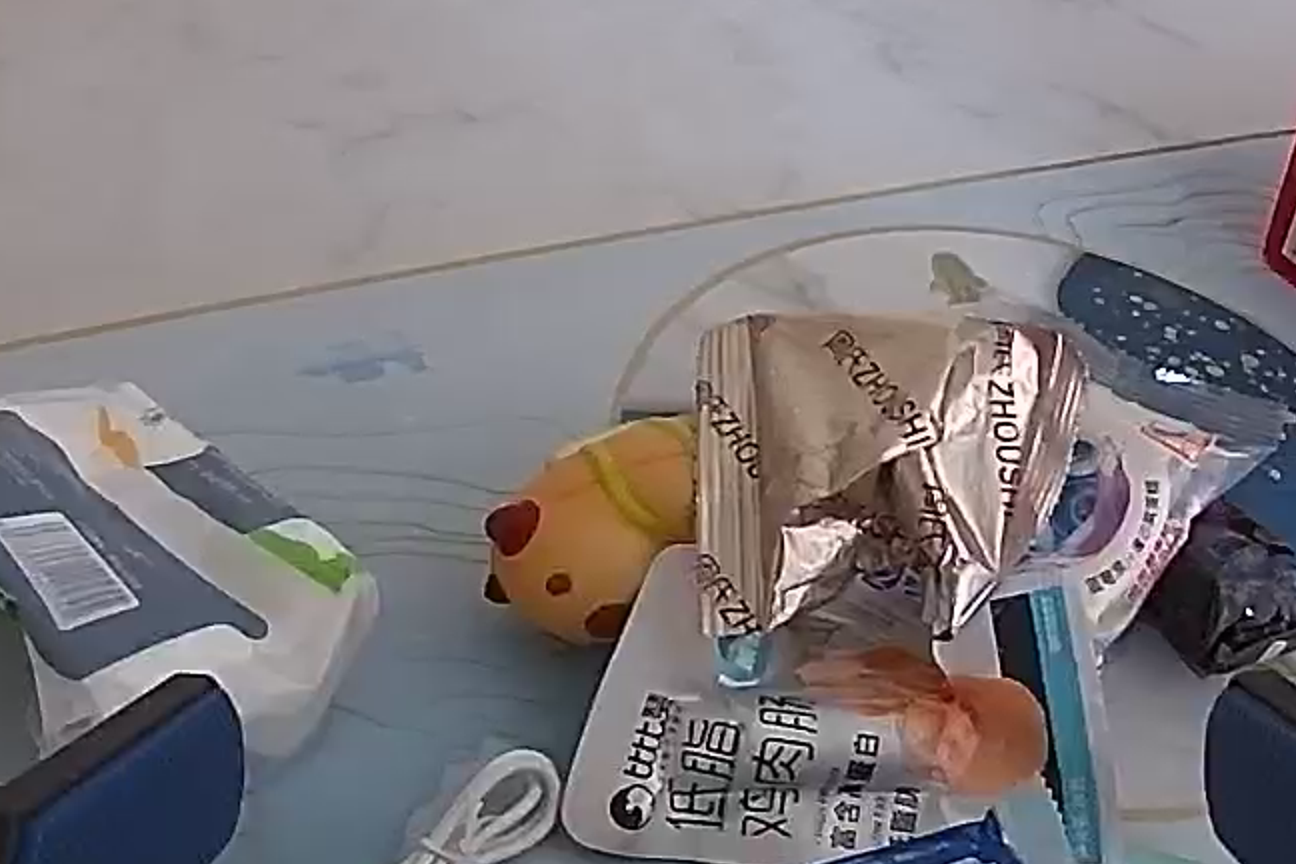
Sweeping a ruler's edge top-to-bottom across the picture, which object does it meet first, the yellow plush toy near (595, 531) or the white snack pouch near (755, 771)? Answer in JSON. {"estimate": "the yellow plush toy"}
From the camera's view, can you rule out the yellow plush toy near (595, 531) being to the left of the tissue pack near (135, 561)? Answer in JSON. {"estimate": "yes"}
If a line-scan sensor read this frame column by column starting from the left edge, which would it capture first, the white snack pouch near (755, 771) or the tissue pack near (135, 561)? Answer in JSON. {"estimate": "the tissue pack"}
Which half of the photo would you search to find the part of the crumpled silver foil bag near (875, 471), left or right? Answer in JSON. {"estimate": "right"}
